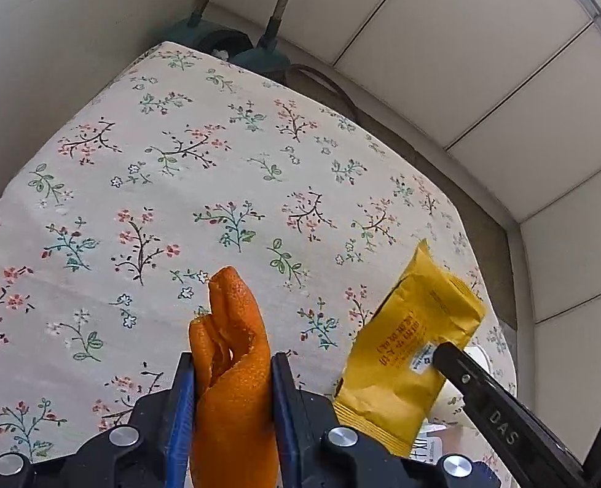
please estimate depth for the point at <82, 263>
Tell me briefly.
From the lens, the point at <82, 263> is about 223mm away.
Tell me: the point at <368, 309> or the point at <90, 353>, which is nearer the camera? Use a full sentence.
Of the point at <368, 309> and the point at <90, 353>, the shallower in depth is the point at <90, 353>.
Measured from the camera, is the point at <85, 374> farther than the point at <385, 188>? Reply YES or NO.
NO
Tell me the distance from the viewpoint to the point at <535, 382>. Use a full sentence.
The range from the camera to the point at <535, 382> is 842mm.
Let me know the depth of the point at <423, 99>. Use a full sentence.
The distance from the camera to the point at <423, 99> comes out to 930mm.
